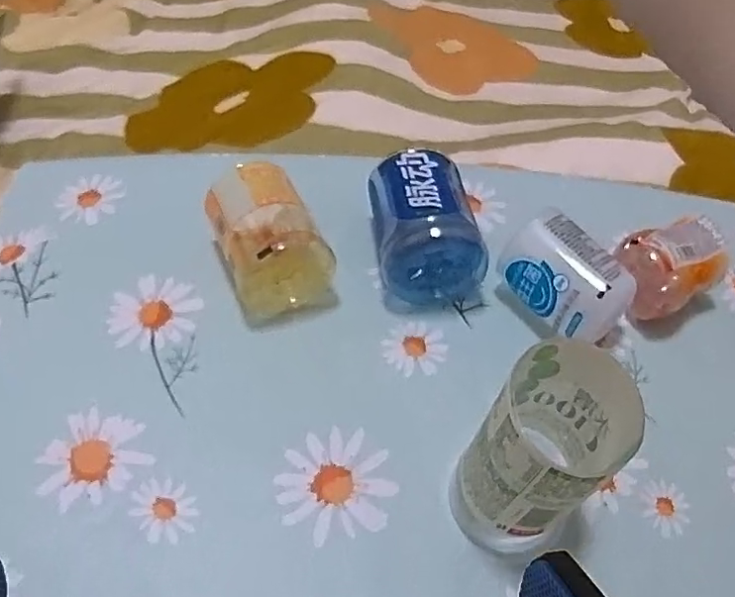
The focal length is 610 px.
How far from the camera would you say the daisy tablecloth at [113, 564] is? [mm] Format: JSON

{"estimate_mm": 265}

Which of the flowered quilt at [271, 49] and the green label at [554, 455] is the camera farther from? Format: JSON

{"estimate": "flowered quilt"}

What depth does the camera see the point at [241, 324] at? [mm] Format: JSON

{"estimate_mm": 368}

Which lies at a shorter distance from the camera: the point at [696, 94] or the point at [153, 382]? Format: JSON

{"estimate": "point at [153, 382]"}

Find the distance between the point at [157, 98] and the camera. [mm] Format: JSON

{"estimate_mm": 844}

Which of these two is further from the camera: the point at [307, 118], the point at [501, 548]? Format: JSON

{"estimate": "point at [307, 118]"}

